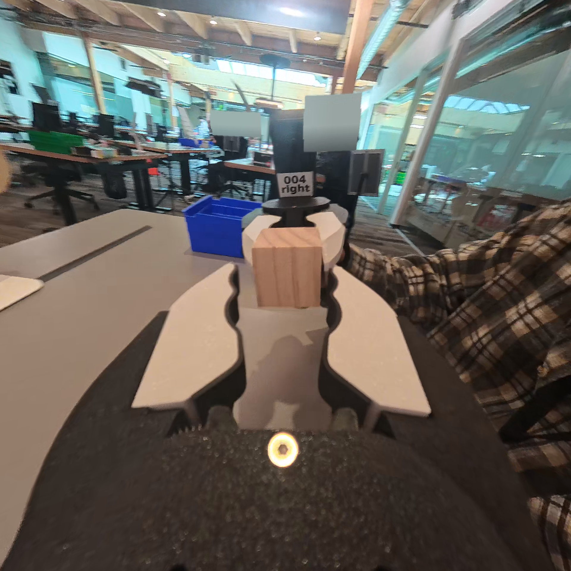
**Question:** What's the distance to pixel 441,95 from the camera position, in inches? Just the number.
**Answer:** 127

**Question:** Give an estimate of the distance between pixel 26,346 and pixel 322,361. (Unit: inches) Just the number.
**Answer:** 16

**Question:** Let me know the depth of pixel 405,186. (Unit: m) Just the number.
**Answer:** 3.86

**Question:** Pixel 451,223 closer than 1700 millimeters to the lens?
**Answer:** No

